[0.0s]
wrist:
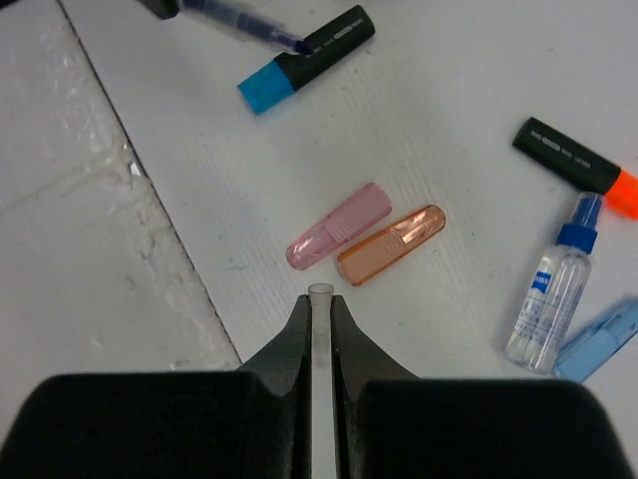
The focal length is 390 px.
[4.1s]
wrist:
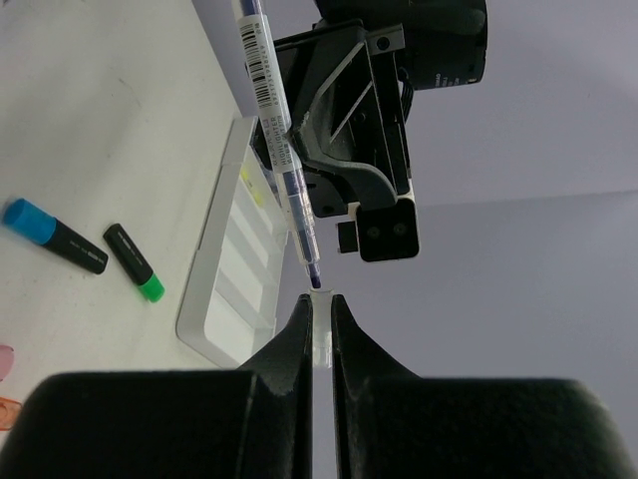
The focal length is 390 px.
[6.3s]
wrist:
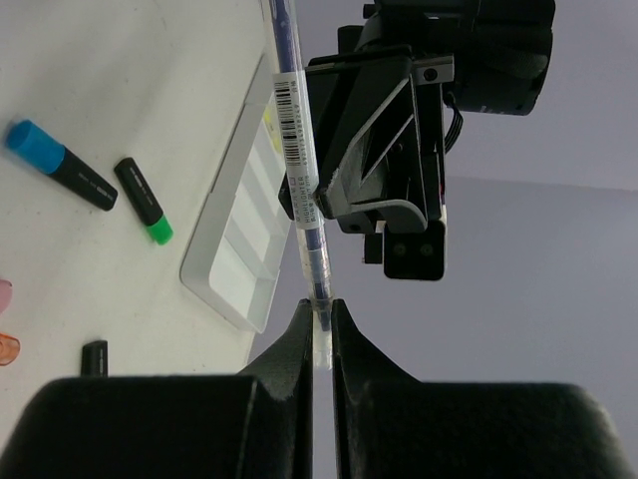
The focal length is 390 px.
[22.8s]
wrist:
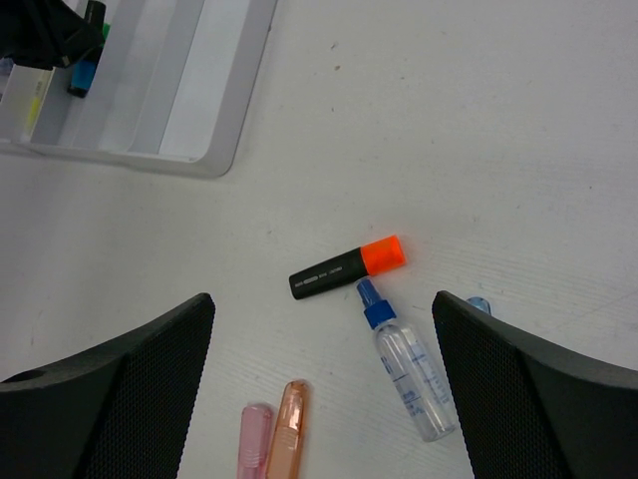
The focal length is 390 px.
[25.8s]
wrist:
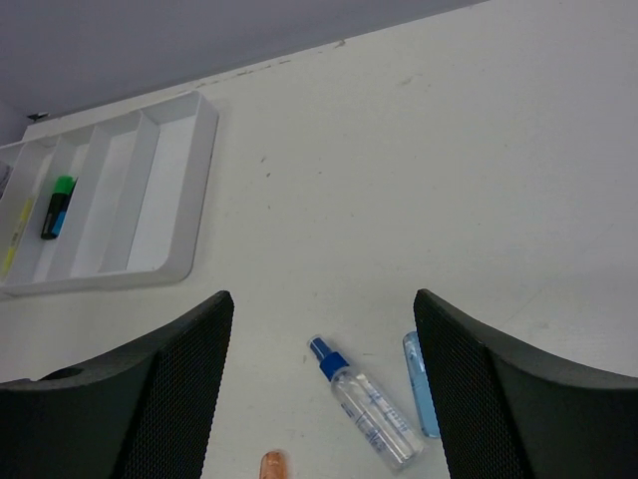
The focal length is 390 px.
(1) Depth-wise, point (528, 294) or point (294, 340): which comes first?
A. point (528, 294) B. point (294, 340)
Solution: A.
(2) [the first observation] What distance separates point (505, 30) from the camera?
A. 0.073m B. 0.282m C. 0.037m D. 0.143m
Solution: B.
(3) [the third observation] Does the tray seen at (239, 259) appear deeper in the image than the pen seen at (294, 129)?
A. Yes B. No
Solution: A.
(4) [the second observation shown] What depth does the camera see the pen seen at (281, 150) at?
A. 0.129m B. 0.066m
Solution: A.
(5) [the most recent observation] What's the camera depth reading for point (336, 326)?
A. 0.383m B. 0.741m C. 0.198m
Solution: A.
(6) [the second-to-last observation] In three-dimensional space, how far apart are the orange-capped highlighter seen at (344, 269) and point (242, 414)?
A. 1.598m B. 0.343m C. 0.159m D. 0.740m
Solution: C.
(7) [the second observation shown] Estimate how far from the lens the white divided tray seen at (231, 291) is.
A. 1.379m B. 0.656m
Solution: B.
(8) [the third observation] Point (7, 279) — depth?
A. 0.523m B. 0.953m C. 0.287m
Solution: C.
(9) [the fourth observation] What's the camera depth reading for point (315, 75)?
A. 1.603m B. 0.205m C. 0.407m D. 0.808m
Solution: C.
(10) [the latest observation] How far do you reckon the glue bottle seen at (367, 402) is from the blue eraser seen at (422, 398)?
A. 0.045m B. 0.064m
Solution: A.
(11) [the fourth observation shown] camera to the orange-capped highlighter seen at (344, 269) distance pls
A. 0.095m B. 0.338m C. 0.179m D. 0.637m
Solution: B.
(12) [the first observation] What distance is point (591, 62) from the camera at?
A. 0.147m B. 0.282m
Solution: B.
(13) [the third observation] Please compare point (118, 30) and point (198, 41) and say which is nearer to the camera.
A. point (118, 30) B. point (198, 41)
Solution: A.
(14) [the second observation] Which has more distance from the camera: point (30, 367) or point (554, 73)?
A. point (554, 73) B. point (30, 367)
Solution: A.
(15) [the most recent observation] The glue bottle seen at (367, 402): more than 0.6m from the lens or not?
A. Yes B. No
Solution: B.
